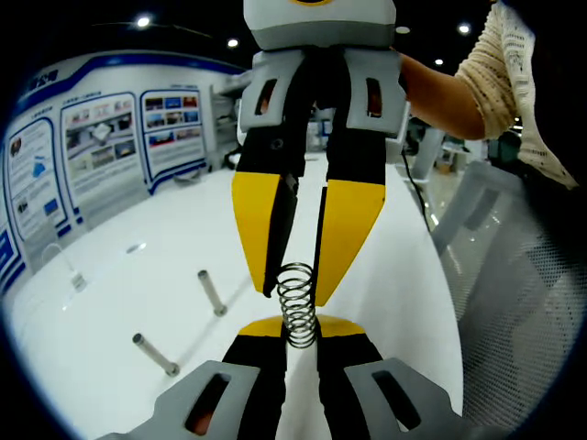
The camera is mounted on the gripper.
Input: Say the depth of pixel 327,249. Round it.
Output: 0.07 meters
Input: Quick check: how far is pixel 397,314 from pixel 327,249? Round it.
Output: 0.16 meters
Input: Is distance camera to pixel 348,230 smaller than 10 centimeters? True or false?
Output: true
